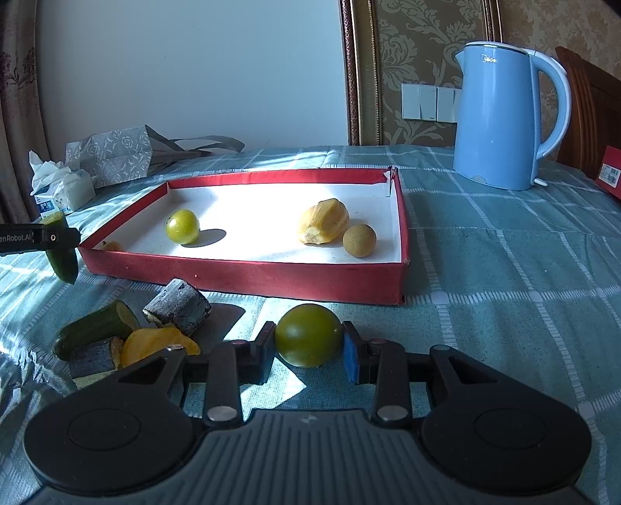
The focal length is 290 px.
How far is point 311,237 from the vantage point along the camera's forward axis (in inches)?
9.86

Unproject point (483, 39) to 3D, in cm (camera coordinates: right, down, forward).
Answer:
(43.5, -54.3, 46.3)

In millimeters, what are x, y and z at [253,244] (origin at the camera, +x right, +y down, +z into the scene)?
(-51, -13, 271)

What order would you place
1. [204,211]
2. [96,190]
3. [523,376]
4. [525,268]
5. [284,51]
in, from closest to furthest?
[523,376] → [525,268] → [204,211] → [96,190] → [284,51]

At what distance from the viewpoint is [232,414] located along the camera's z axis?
57 millimetres

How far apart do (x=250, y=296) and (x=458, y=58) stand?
0.496 m

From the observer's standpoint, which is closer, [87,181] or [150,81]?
[87,181]

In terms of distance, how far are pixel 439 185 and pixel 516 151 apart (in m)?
0.147

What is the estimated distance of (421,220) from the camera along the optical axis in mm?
291

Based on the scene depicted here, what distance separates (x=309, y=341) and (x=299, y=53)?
2.402 feet

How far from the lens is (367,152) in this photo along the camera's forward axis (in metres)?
0.552

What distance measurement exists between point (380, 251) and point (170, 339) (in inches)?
6.97

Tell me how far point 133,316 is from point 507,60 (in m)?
0.541

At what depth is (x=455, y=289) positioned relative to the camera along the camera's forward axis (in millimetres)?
198

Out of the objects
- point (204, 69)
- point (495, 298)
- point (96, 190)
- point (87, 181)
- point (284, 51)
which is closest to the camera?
point (495, 298)

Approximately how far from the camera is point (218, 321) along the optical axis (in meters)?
0.193

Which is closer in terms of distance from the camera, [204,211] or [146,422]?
[146,422]

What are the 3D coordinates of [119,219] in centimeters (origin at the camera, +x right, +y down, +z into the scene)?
(-22.9, -4.7, 29.9)

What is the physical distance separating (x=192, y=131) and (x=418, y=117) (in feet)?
2.073

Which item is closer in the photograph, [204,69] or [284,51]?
[284,51]

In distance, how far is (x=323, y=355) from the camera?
12.4 cm

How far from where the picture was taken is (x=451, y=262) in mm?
226

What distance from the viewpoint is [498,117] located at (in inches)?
12.92
